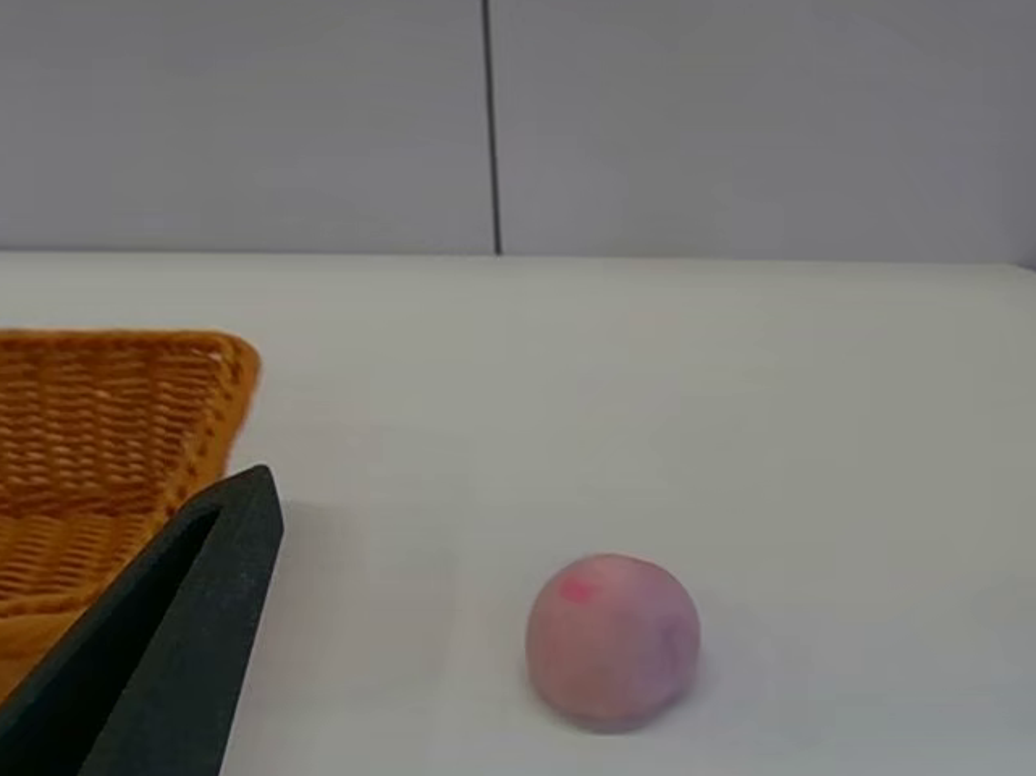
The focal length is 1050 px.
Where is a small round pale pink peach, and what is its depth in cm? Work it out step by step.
Position in the image: (610, 641)
Endpoints: (524, 643), (700, 643)
Size in the image = 700 - 524 = 176 px
Real size ≈ 5.8 cm
Depth = focal length * real size / size in the image = 1050 * 5.8 / 176 = 34.6 cm
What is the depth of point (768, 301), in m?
0.62
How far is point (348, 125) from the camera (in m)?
0.65
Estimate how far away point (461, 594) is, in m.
0.41
